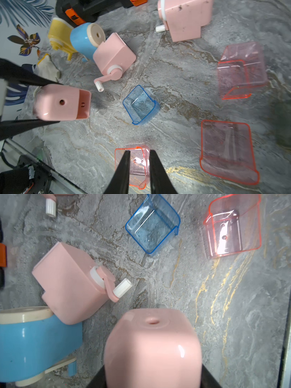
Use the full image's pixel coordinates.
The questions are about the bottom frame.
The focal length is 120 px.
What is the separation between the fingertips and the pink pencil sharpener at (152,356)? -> 40 millimeters.
